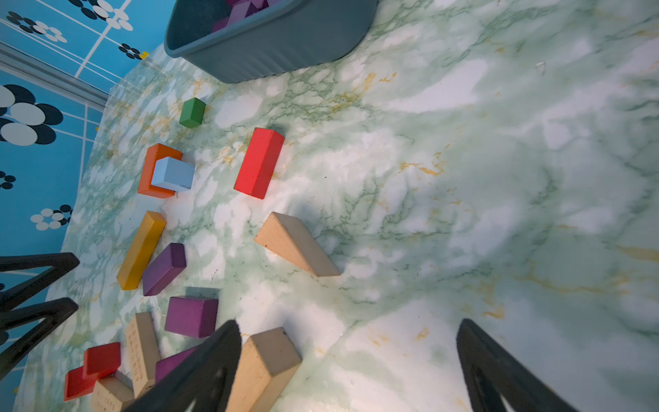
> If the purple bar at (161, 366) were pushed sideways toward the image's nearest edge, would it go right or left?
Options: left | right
left
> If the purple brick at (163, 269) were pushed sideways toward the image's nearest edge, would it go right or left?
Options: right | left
left
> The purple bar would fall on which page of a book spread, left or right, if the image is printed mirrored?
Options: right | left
right
